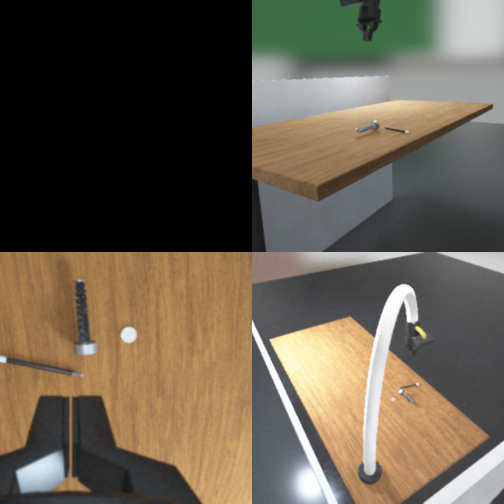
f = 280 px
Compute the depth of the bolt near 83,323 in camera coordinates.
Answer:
13.2 inches
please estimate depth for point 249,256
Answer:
14.3 inches
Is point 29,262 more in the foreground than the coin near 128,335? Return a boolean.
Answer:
true
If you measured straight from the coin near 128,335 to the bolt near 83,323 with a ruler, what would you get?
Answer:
2.6 inches
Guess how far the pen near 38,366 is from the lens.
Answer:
14.1 inches
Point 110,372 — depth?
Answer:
15.2 inches
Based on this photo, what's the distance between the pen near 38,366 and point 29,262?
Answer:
5.4 inches
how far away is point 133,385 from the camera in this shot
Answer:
15.7 inches
